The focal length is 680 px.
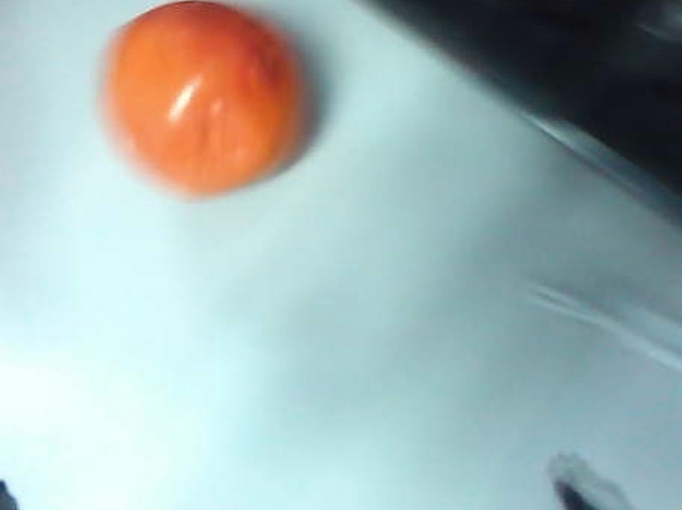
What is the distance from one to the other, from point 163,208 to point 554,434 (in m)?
0.191

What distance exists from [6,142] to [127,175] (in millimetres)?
79

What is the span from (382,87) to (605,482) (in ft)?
0.570

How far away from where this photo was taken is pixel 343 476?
25.9 centimetres

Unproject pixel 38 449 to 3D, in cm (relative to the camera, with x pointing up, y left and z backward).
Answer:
(-8.5, 13.3, -30.4)

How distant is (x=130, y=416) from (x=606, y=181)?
0.215 meters

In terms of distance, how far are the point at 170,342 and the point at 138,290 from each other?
3.0 cm

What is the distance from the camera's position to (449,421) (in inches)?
9.87

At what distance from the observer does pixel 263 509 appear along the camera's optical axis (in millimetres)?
266

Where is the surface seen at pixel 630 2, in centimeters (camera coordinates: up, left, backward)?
(8.4, -9.6, -22.4)

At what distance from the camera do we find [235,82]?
23.6 cm

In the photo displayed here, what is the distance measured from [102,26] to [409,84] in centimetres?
17.0

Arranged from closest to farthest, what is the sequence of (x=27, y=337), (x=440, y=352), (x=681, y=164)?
(x=681, y=164) < (x=440, y=352) < (x=27, y=337)

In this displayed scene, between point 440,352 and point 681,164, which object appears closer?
point 681,164

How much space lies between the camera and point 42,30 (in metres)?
0.358

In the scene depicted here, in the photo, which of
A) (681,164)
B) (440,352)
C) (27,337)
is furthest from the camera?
(27,337)

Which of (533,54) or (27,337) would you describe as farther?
(27,337)

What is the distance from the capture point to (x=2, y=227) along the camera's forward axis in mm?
338

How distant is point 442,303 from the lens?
26.1 cm

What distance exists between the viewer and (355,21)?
301mm

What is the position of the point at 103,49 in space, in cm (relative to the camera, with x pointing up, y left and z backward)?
(10.4, 12.1, -34.2)

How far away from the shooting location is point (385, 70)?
29.1 centimetres

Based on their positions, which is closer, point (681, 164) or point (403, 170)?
point (681, 164)
